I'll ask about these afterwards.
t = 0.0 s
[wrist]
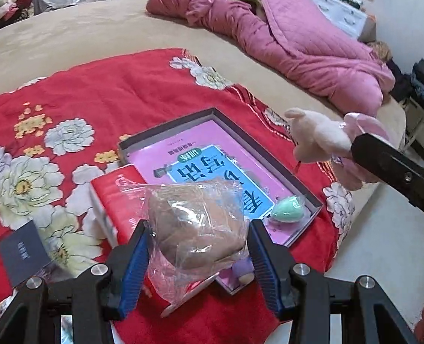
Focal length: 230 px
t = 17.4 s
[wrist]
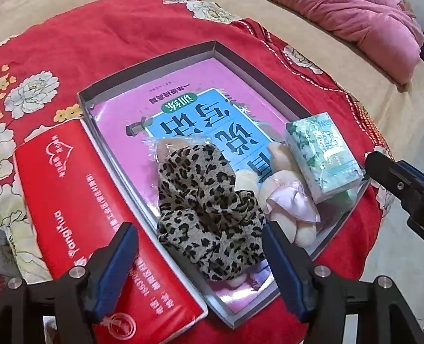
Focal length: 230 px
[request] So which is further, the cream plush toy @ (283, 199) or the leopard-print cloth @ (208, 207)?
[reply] cream plush toy
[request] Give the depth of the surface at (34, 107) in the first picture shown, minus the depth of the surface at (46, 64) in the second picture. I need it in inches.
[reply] 4.8
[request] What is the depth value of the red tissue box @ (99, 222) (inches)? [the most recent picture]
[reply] 5.0
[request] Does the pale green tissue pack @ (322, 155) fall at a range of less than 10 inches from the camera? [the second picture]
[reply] Yep.
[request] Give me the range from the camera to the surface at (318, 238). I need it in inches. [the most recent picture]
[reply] 8.1
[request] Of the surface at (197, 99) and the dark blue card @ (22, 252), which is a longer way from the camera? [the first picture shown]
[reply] surface at (197, 99)
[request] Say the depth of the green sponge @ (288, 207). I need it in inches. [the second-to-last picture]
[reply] 13.5
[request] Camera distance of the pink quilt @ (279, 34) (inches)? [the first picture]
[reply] 28.7
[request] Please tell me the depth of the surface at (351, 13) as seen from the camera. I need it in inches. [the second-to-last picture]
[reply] 52.5
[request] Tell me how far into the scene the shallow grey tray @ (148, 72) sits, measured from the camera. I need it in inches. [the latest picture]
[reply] 11.4
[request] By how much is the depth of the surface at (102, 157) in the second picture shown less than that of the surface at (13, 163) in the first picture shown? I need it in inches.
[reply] 7.0
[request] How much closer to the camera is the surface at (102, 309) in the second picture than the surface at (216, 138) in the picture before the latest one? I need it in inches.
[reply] 15.7
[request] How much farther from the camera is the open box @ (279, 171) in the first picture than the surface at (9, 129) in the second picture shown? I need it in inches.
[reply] 7.1
